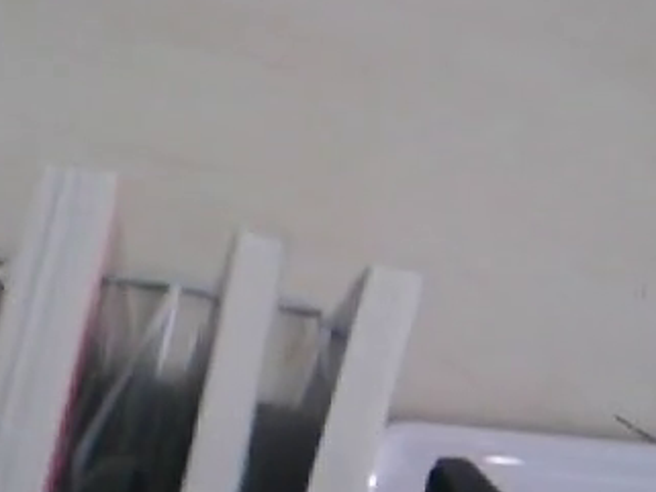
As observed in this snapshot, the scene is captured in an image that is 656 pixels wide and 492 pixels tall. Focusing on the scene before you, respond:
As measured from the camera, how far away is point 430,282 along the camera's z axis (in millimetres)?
439

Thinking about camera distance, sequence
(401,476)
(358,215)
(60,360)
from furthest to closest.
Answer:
(358,215), (401,476), (60,360)

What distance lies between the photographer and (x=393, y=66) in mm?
474

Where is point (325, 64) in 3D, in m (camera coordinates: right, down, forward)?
(-0.001, -0.085, 0.470)

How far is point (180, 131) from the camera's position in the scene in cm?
44.8

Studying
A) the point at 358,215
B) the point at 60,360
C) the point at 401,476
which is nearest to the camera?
the point at 60,360

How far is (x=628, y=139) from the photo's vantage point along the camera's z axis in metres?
0.476

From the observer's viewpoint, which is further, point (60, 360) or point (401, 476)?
point (401, 476)

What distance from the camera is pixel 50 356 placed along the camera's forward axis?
19.9 cm

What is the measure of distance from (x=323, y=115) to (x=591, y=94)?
128mm

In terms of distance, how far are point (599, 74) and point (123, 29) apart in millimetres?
225

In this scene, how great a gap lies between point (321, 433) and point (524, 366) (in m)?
0.240

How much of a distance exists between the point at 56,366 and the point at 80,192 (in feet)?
0.124

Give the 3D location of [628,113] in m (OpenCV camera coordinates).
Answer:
(0.141, -0.062, 0.481)

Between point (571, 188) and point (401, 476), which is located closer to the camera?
point (401, 476)

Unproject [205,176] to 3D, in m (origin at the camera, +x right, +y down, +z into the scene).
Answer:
(-0.054, -0.031, 0.443)

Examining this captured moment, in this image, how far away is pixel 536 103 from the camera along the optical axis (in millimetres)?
477

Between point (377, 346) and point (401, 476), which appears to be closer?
point (377, 346)

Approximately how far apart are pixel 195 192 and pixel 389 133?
0.093 meters

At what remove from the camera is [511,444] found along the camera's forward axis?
412 mm

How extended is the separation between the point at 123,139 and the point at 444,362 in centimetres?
17.0

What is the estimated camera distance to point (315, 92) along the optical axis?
1.523 ft

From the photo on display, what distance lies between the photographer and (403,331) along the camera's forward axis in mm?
214
